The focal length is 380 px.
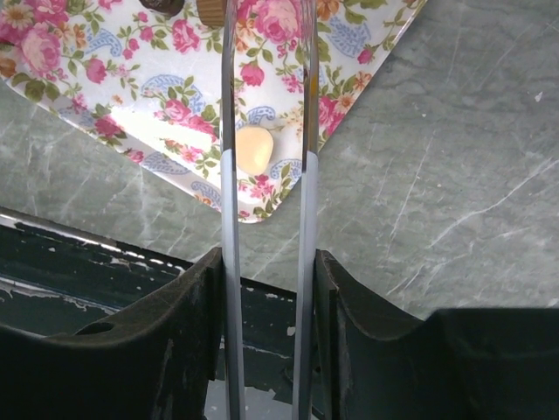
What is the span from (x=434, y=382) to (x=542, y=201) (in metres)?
0.315

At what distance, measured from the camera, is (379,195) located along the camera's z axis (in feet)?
0.962

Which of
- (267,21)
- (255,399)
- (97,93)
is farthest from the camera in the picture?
(255,399)

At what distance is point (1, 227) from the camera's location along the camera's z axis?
315 mm

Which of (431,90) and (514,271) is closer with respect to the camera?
(431,90)

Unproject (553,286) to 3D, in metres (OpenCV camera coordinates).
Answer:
(0.239, 0.067, 0.324)

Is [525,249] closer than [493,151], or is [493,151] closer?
[493,151]

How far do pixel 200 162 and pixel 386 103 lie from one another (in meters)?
0.141

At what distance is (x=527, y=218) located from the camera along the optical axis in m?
0.297

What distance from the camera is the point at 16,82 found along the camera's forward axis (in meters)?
0.253

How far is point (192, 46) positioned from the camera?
250 mm

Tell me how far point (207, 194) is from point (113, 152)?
0.257 feet

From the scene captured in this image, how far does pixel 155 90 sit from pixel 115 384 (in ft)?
0.801

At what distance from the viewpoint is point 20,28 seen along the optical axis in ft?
0.806

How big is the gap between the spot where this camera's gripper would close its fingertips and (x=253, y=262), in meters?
0.176

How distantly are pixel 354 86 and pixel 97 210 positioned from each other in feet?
0.722

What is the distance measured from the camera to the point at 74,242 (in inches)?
12.56

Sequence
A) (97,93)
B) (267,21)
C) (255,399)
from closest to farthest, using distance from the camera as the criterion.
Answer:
(267,21) < (97,93) < (255,399)

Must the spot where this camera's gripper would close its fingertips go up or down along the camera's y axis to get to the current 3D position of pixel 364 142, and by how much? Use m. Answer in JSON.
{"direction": "up", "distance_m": 0.068}

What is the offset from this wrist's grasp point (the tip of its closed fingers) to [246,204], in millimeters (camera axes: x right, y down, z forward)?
(-22, -22, 144)

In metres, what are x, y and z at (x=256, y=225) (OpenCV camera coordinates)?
(-0.019, 0.012, 0.307)

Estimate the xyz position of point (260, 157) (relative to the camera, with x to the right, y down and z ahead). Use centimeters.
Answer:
(-1.3, -3.6, 26.1)

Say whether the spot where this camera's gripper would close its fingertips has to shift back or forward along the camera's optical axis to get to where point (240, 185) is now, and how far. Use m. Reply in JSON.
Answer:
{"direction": "forward", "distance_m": 0.140}

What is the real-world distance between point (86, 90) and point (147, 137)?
0.050 m

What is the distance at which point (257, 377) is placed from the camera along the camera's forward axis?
0.372 metres

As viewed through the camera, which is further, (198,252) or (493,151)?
(198,252)

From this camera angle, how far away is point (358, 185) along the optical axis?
29.0 cm
